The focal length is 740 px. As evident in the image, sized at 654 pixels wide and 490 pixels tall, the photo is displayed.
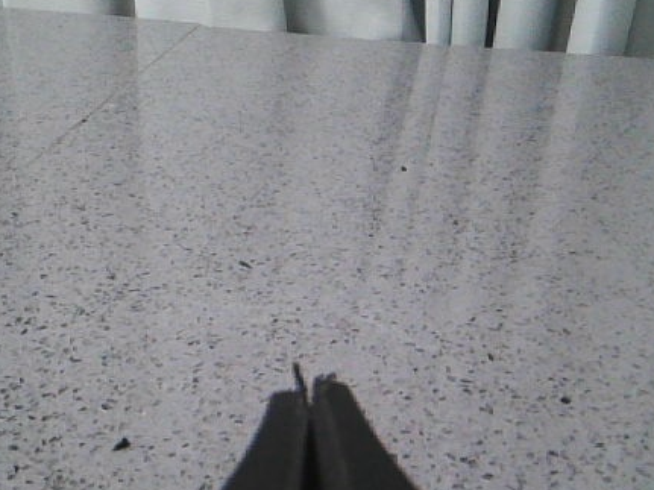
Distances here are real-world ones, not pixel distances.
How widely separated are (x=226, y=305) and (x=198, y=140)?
0.516 feet

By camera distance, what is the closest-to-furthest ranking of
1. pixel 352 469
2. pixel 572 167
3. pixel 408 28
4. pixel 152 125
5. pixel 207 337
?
pixel 352 469 < pixel 207 337 < pixel 572 167 < pixel 152 125 < pixel 408 28

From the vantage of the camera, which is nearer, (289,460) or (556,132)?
(289,460)

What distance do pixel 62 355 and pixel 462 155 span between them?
0.24 m

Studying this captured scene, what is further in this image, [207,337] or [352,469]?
[207,337]

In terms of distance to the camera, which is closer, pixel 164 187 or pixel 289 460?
pixel 289 460

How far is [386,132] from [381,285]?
0.530ft

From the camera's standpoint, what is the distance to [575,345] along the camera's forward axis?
0.26 m

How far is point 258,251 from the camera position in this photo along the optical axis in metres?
0.30

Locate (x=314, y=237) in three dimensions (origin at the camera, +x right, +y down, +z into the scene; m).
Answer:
(-0.005, -0.003, 0.311)

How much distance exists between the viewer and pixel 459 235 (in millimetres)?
318

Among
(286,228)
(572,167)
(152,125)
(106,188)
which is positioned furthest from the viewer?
(152,125)

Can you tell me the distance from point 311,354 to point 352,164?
15.6 cm

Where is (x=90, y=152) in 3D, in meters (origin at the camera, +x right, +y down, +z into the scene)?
(-0.121, -0.047, 0.377)

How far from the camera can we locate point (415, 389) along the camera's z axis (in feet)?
0.76

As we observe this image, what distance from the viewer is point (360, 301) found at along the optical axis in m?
0.27

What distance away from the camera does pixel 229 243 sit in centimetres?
30.4

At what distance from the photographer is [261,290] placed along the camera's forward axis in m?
0.28

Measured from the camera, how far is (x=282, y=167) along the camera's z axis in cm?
37.3

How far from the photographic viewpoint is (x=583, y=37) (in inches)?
23.17

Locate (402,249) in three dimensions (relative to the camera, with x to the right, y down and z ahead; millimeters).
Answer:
(31, 2, 305)

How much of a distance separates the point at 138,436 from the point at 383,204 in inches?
6.74

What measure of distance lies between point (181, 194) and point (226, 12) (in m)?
0.31
